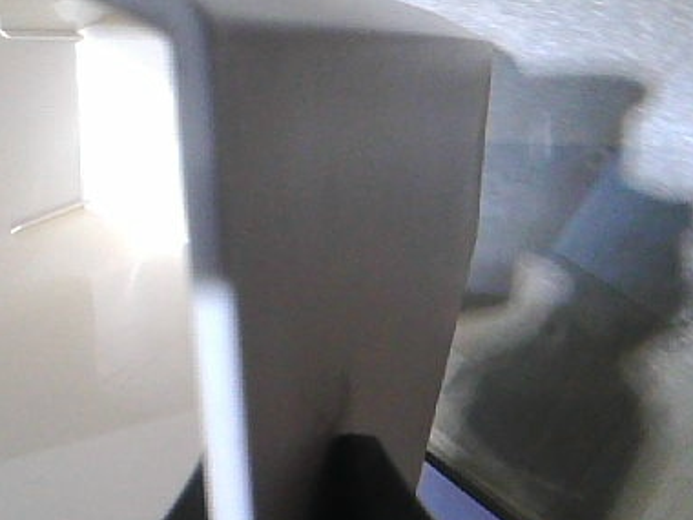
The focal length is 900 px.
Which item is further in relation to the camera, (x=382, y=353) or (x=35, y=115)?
(x=35, y=115)

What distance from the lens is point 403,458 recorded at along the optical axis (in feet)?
0.67

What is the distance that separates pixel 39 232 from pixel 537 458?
1.426ft

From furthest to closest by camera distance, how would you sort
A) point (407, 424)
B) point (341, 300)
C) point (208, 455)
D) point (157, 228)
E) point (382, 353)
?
point (157, 228) > point (407, 424) > point (382, 353) > point (341, 300) > point (208, 455)

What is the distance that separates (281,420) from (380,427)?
90 mm

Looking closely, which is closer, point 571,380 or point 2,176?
point 2,176

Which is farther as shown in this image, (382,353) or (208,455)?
(382,353)

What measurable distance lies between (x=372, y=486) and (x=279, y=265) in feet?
0.09

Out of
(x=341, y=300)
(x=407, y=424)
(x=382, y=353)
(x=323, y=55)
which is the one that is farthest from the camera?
(x=407, y=424)

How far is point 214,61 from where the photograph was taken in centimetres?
7.8

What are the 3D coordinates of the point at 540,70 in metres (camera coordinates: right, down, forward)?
(0.143, -0.140, 0.686)

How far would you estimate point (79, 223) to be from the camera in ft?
1.94

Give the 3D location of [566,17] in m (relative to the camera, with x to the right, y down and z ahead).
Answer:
(0.160, -0.177, 0.680)

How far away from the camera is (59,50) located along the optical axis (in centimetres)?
58.3

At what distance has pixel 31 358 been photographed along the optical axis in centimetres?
42.1

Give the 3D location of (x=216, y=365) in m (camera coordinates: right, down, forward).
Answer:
(-0.013, 0.011, 0.089)

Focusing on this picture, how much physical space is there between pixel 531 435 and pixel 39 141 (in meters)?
0.44

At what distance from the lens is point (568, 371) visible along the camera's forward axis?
0.72 meters

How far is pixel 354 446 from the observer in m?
0.11

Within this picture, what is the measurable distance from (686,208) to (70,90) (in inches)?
17.61

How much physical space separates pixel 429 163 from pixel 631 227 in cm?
53.5

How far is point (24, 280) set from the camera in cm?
48.7

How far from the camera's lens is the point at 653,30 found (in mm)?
673
